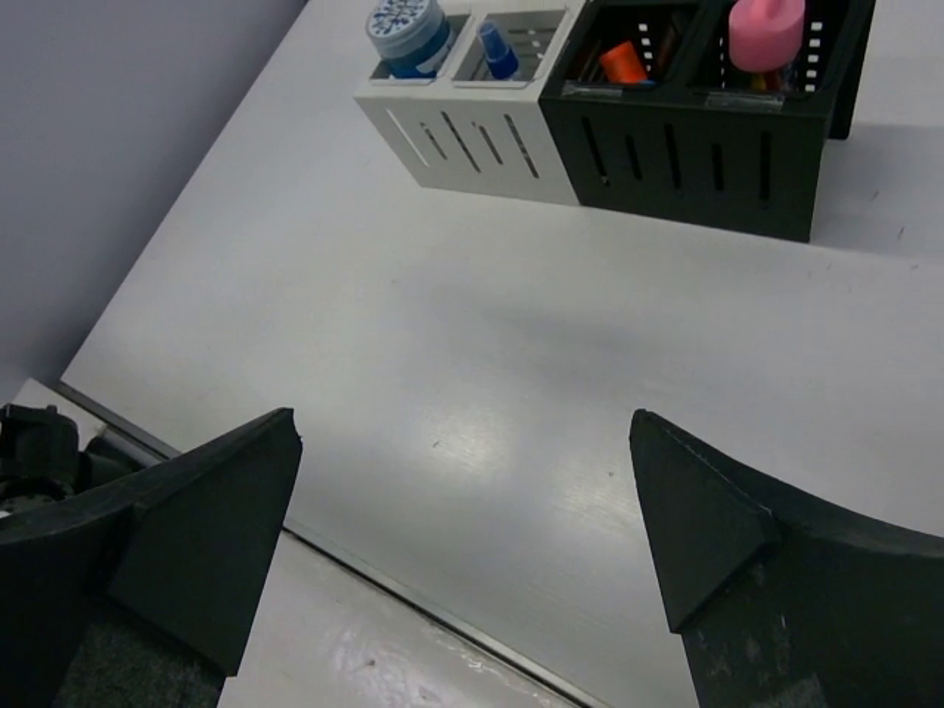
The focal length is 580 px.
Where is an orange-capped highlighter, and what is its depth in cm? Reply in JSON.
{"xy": [621, 65], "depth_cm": 44.1}
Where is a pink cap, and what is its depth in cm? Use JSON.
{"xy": [764, 28], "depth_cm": 33.9}
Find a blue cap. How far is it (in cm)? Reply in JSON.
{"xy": [499, 58], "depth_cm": 44.7}
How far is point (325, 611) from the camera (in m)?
0.451
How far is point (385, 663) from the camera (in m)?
0.417
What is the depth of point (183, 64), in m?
0.813
